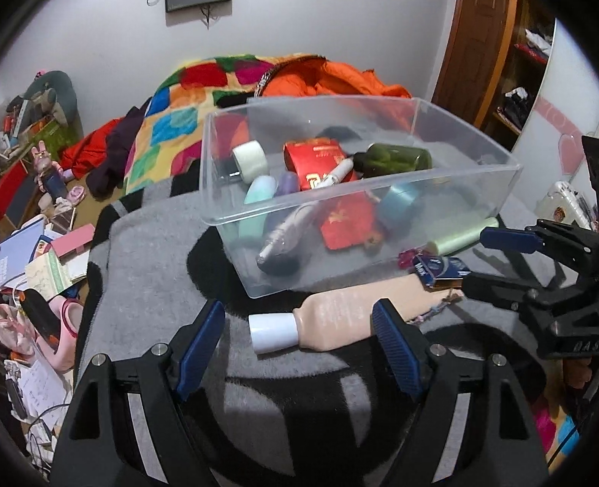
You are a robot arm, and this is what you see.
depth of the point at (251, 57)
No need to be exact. I'd say 630 mm.
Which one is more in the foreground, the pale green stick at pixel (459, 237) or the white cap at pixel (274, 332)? The white cap.
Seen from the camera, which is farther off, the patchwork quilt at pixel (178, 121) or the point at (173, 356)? The patchwork quilt at pixel (178, 121), it's more distant.
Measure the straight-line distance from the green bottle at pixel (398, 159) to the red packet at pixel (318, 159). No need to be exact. That's roughly 74 mm.
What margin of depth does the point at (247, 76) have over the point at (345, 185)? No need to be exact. Looks like 504 mm.
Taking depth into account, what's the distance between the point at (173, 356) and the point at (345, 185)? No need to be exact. Somewhere around 97 mm.
